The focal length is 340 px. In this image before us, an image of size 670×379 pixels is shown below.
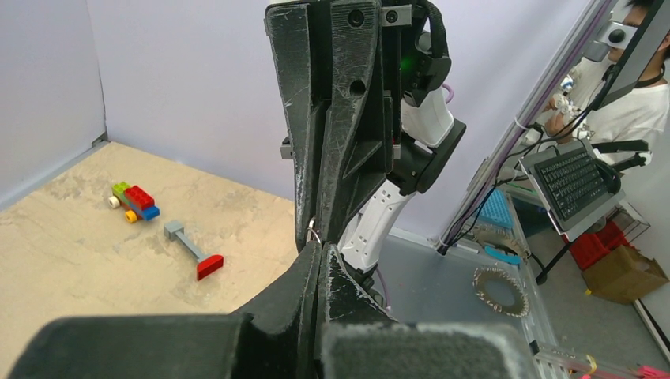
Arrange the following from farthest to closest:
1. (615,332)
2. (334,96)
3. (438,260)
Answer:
(615,332) > (438,260) > (334,96)

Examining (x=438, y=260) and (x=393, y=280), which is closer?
(x=393, y=280)

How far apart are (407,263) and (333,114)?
80.2cm

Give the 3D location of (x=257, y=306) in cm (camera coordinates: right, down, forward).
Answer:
(-2.0, 2.7, 8.0)

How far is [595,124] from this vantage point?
1388mm

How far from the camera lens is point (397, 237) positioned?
3.211ft

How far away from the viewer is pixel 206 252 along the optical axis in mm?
771

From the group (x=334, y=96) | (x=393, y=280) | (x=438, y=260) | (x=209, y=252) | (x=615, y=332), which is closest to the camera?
(x=334, y=96)

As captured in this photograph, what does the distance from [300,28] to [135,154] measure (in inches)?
38.13

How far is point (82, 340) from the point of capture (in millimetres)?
32

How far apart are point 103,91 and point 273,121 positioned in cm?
48.4

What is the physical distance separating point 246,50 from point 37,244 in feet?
1.955

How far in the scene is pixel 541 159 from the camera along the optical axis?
750 millimetres

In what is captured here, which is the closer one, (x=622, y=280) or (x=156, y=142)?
(x=156, y=142)

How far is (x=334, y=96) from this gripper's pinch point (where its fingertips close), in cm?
7.3

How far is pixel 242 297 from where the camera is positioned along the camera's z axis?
2.328 feet

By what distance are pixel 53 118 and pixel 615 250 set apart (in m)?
3.060

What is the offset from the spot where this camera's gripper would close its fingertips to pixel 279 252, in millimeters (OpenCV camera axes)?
(-141, 121, 680)

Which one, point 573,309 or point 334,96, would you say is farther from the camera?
point 573,309

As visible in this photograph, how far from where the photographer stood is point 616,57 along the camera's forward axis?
0.634 metres

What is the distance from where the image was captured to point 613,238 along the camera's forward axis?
8.208 feet

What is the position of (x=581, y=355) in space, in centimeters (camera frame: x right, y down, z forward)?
(57.8, 39.0, 80.2)

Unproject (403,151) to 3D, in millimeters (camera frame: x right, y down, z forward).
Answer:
(98, -63, 527)

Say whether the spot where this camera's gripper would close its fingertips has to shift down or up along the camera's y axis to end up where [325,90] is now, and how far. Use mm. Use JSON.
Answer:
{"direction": "up", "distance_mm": 76}

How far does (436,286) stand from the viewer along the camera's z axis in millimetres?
874

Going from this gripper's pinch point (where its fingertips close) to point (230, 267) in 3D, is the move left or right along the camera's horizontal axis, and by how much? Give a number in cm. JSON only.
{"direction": "left", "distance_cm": 23.8}

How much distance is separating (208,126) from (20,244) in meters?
0.471
